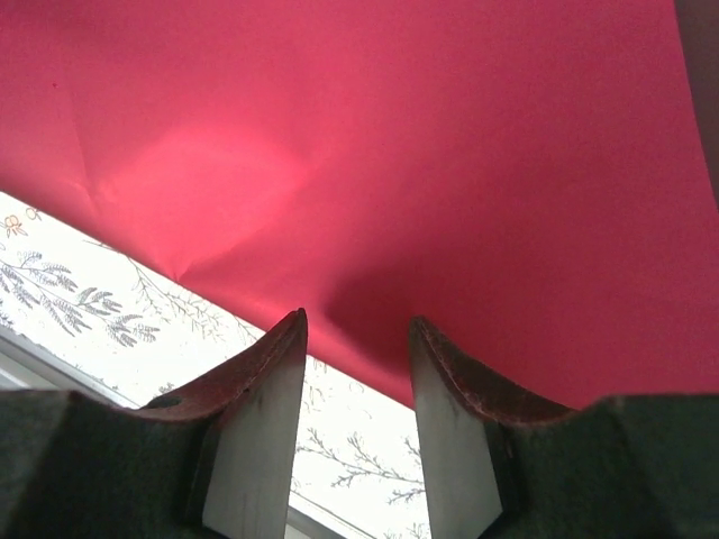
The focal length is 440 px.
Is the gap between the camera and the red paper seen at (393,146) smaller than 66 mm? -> no
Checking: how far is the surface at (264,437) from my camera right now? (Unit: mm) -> Close to 84 mm.
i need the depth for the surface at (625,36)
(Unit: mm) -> Around 128 mm.
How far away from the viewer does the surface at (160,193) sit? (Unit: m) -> About 0.18 m from the camera.
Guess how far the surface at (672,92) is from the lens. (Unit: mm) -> Its depth is about 128 mm.
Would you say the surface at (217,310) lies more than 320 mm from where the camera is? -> no
